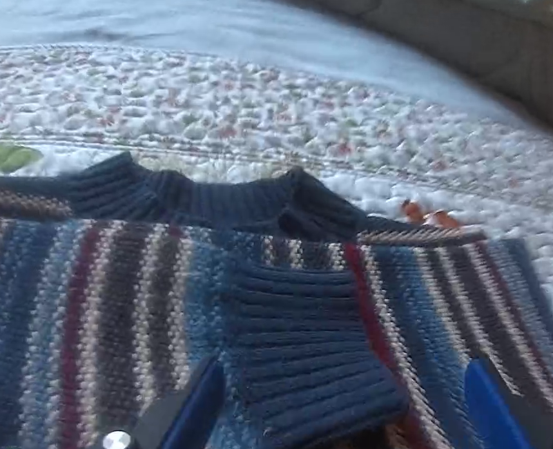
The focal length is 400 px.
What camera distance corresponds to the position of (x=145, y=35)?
39.8 centimetres

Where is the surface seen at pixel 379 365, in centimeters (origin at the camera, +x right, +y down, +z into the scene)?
(5.3, 7.4, 19.2)

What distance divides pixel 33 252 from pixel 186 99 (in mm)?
196

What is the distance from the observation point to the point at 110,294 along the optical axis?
0.18 m

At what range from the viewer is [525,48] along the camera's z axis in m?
0.49

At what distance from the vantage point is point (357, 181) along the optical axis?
1.026 feet

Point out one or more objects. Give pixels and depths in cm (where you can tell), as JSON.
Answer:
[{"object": "bed", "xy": [42, 9]}, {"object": "small sweater", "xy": [42, 307], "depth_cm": 16.7}, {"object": "floral quilt", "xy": [474, 153], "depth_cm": 38.6}]

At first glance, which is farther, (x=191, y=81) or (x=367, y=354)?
(x=191, y=81)

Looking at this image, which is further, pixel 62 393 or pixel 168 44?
pixel 168 44

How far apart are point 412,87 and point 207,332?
1.330 feet

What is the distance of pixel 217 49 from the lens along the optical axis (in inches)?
16.01

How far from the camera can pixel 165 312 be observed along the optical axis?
0.607 feet

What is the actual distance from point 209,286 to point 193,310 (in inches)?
0.60

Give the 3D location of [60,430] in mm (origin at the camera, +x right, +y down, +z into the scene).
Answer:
(-97, 84, 134)

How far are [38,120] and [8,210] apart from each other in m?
0.11

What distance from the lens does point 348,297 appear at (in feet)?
0.72

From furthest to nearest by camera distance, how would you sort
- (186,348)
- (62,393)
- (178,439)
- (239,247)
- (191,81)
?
1. (191,81)
2. (239,247)
3. (186,348)
4. (62,393)
5. (178,439)

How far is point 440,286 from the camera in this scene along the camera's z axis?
0.24m
